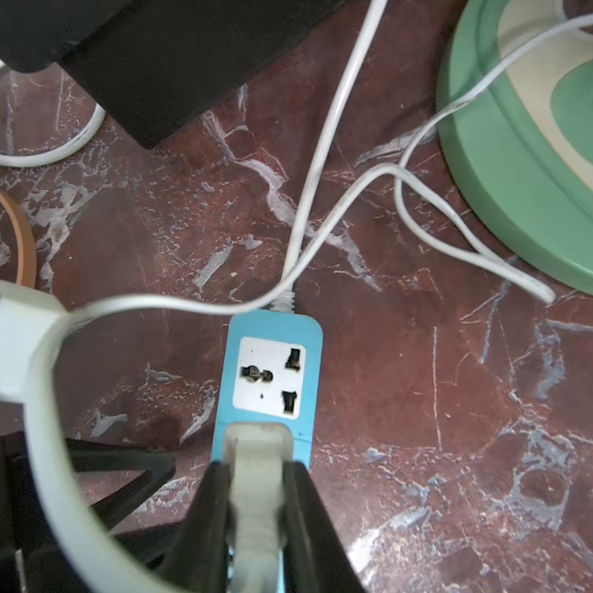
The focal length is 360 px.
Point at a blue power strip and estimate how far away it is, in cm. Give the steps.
Location: (264, 332)
Edges: (221, 383), (317, 393)
Apparent size = sqrt((317 - 221)**2 + (393 - 383)**2) = 97 px
Actual size ~ 4.9 cm
Depth = focal length * actual size / apparent size = 360 * 4.9 / 97 = 18.2 cm
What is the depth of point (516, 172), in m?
0.181
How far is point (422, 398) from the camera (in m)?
0.194
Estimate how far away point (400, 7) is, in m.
0.230
